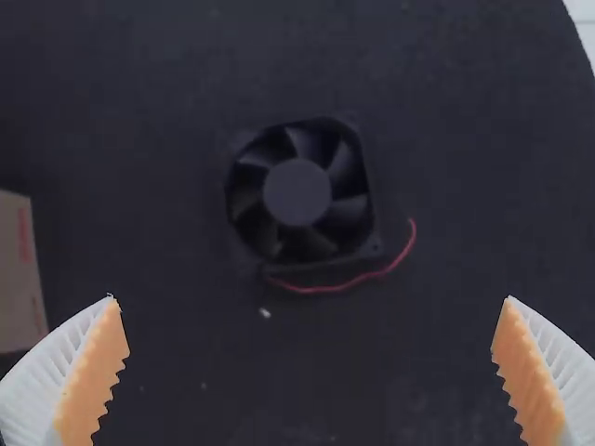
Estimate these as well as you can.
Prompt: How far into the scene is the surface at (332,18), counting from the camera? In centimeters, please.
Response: 35.9

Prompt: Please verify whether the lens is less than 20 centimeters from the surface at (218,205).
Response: no

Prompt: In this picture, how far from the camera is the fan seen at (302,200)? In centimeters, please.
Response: 31.5

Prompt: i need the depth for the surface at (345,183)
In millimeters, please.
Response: 316

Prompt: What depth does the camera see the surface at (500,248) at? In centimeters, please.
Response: 32.2

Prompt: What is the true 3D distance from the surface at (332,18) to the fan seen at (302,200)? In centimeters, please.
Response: 15.2

